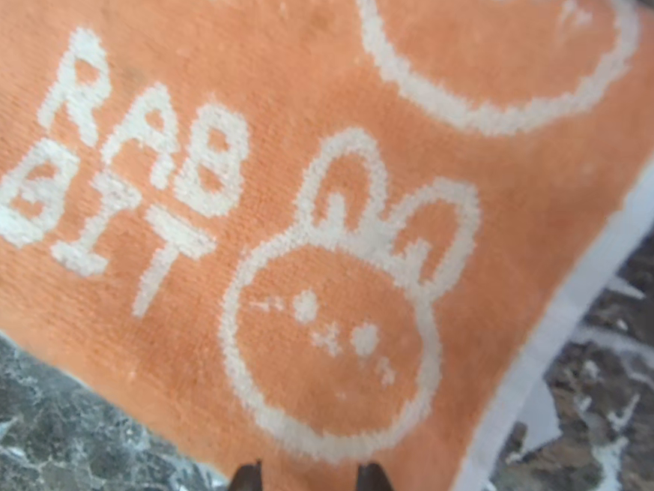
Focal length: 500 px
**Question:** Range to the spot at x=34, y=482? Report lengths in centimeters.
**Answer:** 15.7 centimeters

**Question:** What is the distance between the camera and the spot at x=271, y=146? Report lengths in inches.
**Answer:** 4.1 inches

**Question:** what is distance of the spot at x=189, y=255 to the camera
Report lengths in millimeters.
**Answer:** 115 millimeters

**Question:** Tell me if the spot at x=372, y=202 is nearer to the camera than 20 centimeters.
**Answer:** Yep

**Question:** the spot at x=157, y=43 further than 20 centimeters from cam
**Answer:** Nope

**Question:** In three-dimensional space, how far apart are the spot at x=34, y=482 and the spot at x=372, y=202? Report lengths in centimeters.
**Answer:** 13.7 centimeters

